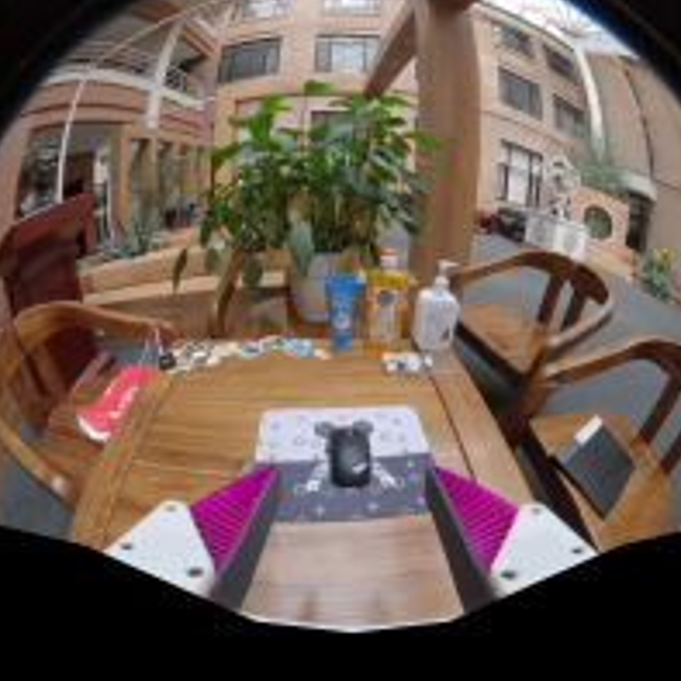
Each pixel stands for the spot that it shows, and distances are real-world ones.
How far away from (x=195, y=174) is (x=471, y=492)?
7.664 meters

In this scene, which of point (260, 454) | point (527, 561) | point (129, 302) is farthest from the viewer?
point (129, 302)

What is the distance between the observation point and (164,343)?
31.55 inches

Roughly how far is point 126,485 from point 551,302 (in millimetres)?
1675

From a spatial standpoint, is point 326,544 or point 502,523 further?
point 326,544

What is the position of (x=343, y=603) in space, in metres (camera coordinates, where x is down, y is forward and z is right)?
(0.270, 0.222, 0.000)

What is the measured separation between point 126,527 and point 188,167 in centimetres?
733.6

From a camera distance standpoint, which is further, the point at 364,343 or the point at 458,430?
the point at 364,343

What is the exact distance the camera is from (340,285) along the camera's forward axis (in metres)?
0.595

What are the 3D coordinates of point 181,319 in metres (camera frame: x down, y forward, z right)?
(-0.137, 1.649, -0.962)

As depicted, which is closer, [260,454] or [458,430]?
[260,454]

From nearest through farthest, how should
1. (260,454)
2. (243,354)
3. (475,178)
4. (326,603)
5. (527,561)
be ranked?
(527,561) → (326,603) → (260,454) → (243,354) → (475,178)

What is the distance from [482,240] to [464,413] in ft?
18.488

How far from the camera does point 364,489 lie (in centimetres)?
35.7

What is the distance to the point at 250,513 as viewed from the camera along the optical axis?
0.103 m

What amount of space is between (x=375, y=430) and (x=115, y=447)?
44.4cm

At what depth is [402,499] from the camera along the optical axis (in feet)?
1.120

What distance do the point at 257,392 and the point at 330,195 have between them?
745 mm

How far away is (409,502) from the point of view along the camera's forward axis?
0.336 metres

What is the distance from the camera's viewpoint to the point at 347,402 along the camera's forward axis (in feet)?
1.673

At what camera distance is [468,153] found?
130.3 centimetres

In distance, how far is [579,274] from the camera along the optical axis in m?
1.031

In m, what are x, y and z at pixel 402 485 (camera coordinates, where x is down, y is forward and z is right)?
(0.191, 0.361, 0.081)
